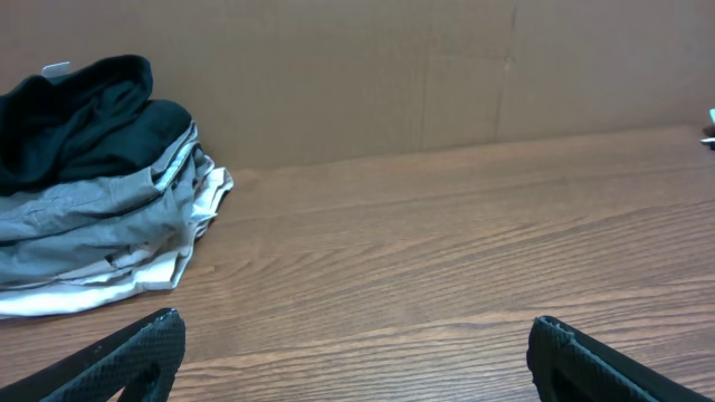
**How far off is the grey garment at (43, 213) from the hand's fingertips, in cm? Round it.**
About 36 centimetres straight-line.

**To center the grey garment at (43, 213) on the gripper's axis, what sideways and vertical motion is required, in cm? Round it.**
Go 28 centimetres to the left and 8 centimetres down.

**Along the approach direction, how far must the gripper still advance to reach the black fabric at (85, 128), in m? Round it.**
Roughly 0.30 metres ahead of the tips.

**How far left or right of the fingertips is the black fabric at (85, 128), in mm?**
Maybe 290 millimetres to the left.

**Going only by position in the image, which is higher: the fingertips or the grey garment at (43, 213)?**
The grey garment at (43, 213) is higher in the image.

